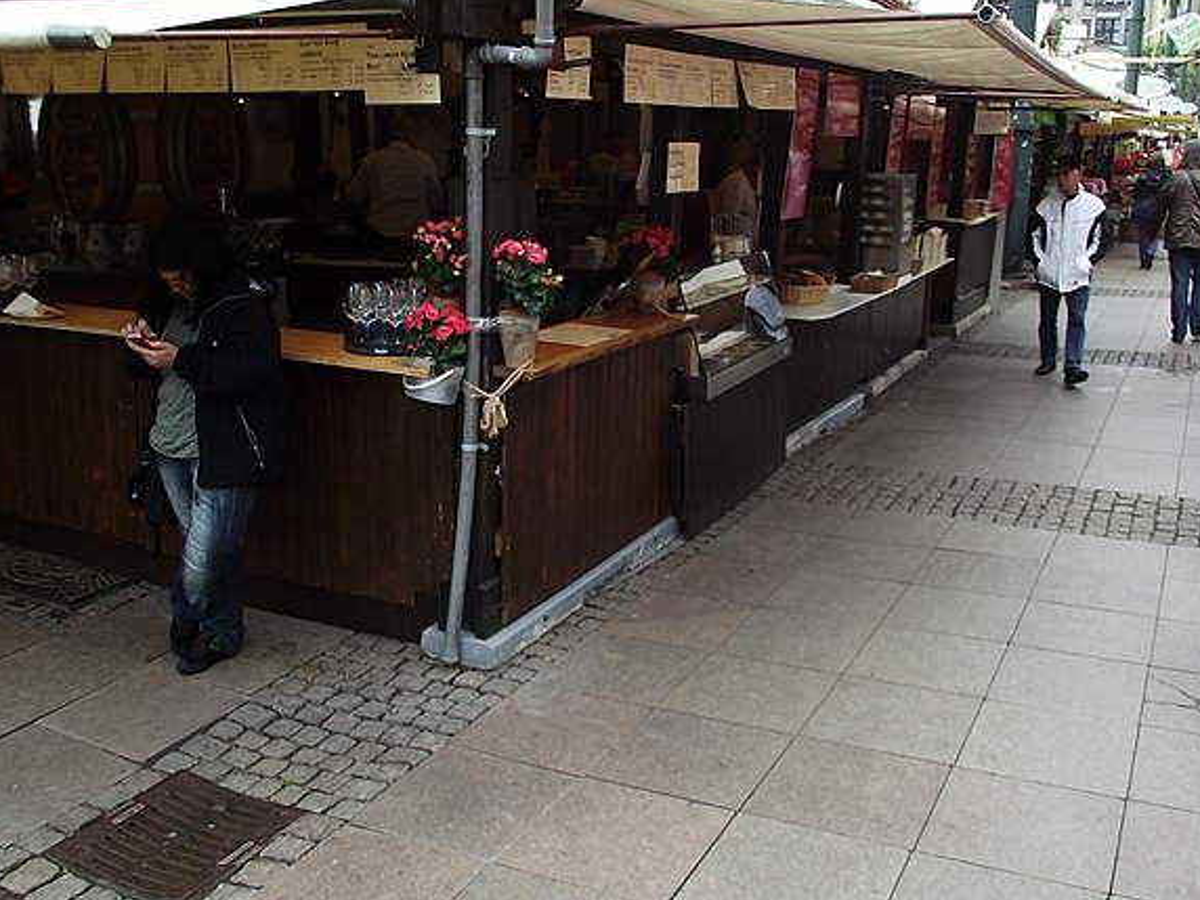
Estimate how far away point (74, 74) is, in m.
5.309
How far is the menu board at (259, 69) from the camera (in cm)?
475.0
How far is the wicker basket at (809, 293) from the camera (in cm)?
821.9
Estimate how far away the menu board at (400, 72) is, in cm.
436.3
